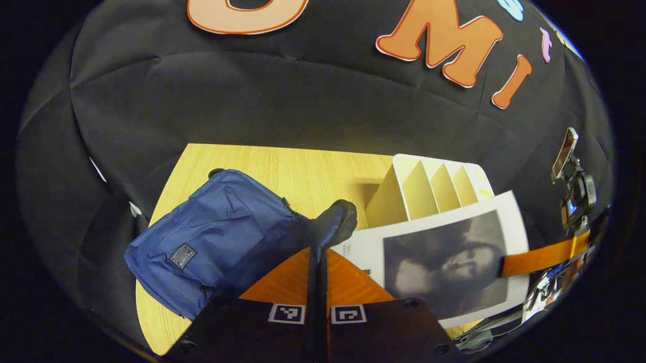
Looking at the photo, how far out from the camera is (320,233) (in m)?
0.160

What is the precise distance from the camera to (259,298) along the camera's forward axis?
0.078 meters

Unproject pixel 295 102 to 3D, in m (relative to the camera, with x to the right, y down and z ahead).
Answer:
(-0.070, -0.231, 0.474)

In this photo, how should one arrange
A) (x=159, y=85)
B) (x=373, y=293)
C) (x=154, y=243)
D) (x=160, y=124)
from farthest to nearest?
1. (x=160, y=124)
2. (x=159, y=85)
3. (x=154, y=243)
4. (x=373, y=293)

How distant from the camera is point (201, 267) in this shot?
0.243m

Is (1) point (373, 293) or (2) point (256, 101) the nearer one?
(1) point (373, 293)

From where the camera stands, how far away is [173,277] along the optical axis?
0.213m

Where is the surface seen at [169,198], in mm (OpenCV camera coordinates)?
(-385, 59, 399)

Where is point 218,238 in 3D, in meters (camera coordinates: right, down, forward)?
(-0.170, 0.110, 0.286)

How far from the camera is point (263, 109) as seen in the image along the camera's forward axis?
19.01 inches

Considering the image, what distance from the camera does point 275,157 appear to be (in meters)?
0.596

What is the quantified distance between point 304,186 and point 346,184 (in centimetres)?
12.2

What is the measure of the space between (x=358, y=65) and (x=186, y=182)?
55.6 centimetres

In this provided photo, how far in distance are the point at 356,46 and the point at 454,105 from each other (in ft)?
1.327

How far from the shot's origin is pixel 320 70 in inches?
15.44

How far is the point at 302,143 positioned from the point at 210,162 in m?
0.293

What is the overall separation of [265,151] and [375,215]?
39.2cm

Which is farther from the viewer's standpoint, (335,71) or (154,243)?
(335,71)

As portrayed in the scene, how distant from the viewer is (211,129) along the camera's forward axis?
51.3 centimetres

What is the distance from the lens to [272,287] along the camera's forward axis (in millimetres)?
89

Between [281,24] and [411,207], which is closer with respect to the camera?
[281,24]

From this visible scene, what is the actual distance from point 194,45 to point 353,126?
1.644ft

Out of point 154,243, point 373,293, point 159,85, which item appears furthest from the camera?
point 159,85
